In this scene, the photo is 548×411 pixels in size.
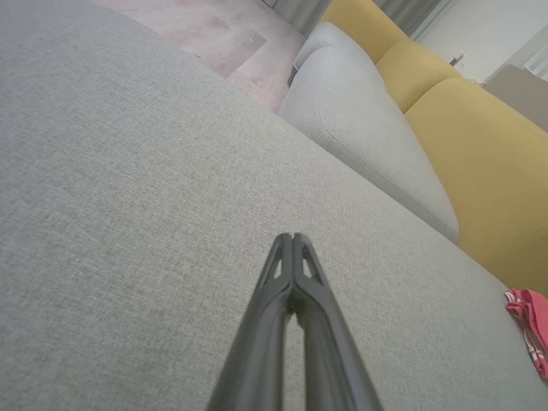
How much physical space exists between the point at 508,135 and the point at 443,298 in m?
0.875

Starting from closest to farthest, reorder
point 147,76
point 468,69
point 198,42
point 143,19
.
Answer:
point 147,76
point 143,19
point 198,42
point 468,69

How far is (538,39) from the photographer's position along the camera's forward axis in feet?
4.622

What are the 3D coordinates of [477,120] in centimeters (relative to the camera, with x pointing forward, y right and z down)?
(102.9, 78.8, -33.1)

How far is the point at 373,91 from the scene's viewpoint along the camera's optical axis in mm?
1126

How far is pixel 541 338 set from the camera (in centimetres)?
37.1

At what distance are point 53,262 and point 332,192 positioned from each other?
0.866 feet

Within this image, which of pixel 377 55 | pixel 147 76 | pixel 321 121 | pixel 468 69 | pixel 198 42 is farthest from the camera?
pixel 377 55

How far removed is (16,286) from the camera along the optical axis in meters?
0.126

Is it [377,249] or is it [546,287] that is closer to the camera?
[377,249]

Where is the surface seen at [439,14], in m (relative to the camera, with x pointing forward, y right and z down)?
(2.748, 1.687, -1.960)

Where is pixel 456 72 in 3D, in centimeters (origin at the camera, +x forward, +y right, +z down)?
(151.3, 103.2, -75.6)

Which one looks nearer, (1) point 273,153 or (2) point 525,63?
(1) point 273,153

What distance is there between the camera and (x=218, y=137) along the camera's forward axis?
0.905 feet

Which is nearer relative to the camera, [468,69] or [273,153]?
[273,153]

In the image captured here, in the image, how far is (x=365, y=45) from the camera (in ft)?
8.177

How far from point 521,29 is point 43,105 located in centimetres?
232.7

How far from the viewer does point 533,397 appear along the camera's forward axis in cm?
30.4

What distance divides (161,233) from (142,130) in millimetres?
97

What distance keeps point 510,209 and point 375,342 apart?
76.8cm

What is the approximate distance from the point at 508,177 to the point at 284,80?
1.394 m

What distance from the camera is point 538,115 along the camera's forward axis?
3.809 ft

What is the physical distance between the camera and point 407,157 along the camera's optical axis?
0.767m
